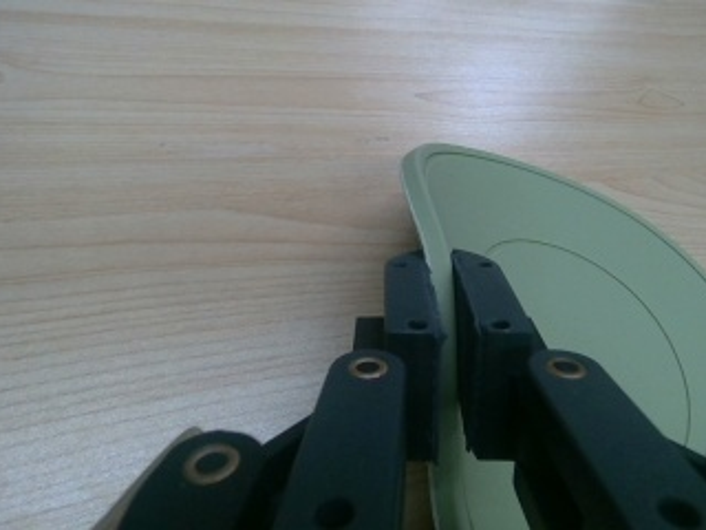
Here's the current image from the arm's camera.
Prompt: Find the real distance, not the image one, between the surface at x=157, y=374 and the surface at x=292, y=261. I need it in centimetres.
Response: ~5.1 cm

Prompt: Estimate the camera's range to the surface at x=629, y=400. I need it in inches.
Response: ~2.4 in

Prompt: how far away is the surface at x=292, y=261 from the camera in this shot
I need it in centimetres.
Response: ~15.6 cm

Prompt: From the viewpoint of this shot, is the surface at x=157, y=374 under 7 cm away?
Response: no

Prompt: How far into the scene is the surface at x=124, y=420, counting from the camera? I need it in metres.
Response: ~0.124 m

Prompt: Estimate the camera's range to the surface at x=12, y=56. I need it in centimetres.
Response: ~18.2 cm

